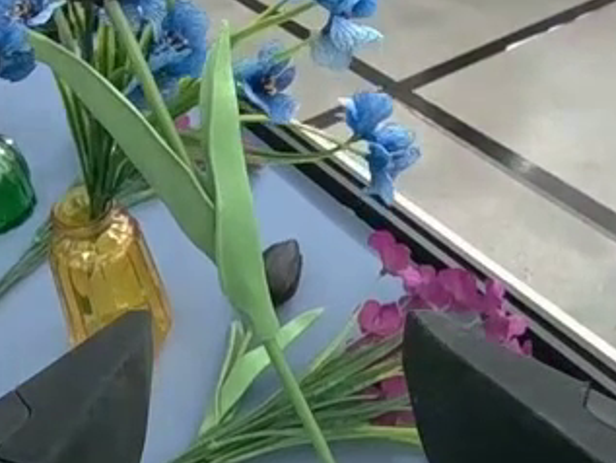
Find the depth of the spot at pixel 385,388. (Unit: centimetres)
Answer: 34.9
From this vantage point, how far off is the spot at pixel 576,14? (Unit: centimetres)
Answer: 251.0
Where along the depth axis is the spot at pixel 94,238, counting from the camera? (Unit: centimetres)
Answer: 33.1
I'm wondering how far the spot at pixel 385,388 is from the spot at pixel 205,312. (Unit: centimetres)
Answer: 13.4
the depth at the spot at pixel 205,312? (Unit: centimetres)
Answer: 41.7
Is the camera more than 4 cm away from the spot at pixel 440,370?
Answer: Yes.
